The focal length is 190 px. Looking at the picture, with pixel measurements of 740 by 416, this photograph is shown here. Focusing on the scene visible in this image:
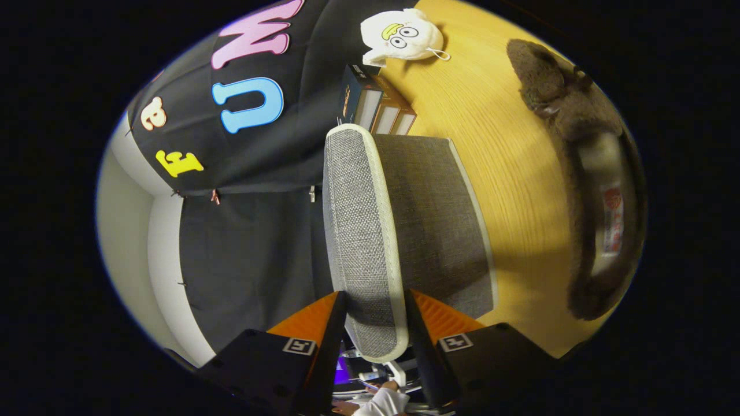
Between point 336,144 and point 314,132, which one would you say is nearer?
point 336,144

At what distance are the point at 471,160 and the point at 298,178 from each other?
1.051 metres

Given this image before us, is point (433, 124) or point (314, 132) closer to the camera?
point (433, 124)

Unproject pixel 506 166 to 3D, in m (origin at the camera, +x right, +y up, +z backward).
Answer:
(0.152, 0.065, -0.175)

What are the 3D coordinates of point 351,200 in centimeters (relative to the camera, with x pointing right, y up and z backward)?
(-1.7, 1.2, -13.9)

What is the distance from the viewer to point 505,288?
185 mm

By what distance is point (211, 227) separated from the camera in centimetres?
89.9

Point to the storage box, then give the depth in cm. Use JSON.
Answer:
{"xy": [439, 225], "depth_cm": 18.8}

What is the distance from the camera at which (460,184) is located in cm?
21.7

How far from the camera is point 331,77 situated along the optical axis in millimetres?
500

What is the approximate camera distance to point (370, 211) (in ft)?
0.428

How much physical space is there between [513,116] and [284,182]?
1170 mm

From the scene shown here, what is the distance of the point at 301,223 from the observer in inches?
41.68

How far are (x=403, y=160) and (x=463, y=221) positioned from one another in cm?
10.3

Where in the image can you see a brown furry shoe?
[583,191]

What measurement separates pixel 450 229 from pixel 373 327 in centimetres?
13.5

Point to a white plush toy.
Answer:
(402, 35)

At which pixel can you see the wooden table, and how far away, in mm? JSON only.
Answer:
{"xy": [514, 167], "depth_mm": 164}

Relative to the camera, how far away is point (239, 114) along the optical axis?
543 mm

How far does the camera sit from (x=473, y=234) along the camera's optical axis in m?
0.201
